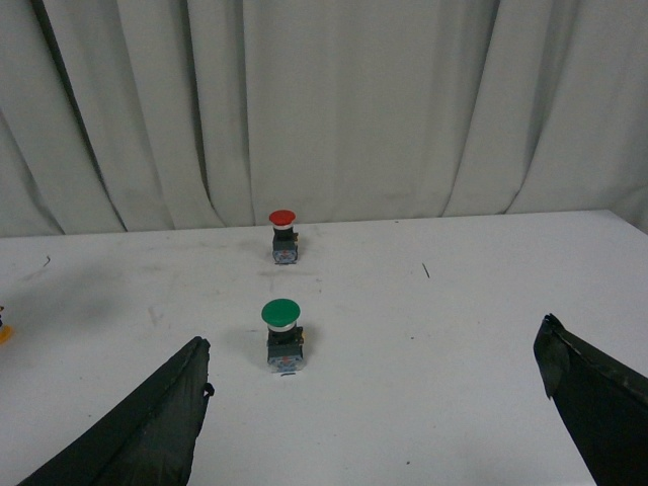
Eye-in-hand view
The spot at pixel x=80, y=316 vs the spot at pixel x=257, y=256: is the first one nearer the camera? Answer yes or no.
yes

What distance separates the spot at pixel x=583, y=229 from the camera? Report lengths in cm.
69 centimeters

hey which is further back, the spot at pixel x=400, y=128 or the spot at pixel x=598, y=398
the spot at pixel x=400, y=128

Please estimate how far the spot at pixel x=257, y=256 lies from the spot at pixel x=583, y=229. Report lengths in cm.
55 centimeters

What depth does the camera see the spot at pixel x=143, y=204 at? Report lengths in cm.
68 centimeters

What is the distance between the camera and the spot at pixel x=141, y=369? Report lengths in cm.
44 centimeters

